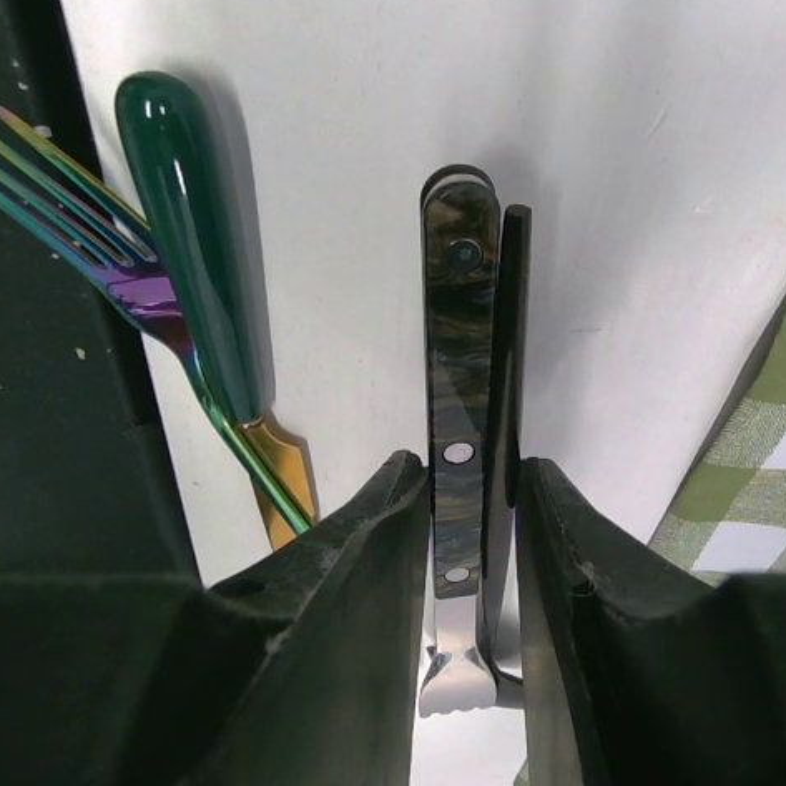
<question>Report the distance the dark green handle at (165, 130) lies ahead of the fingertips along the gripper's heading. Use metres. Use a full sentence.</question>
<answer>To be level with the dark green handle at (165, 130), the gripper must still advance 0.020 metres.</answer>
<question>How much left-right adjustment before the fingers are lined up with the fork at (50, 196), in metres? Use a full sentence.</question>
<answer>The lateral offset of the fork at (50, 196) from the gripper fingertips is 0.079 metres to the left.</answer>
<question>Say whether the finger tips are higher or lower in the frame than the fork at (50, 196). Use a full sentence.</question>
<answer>In the frame, the finger tips appear lower than the fork at (50, 196).</answer>
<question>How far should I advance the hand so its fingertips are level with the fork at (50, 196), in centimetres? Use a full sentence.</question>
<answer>In the pointing direction, the distance still to close between the jaws and the fork at (50, 196) is 2.2 centimetres.</answer>
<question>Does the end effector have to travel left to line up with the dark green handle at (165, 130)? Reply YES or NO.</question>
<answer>YES</answer>
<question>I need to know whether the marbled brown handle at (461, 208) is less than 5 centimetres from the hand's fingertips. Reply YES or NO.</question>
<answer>NO</answer>
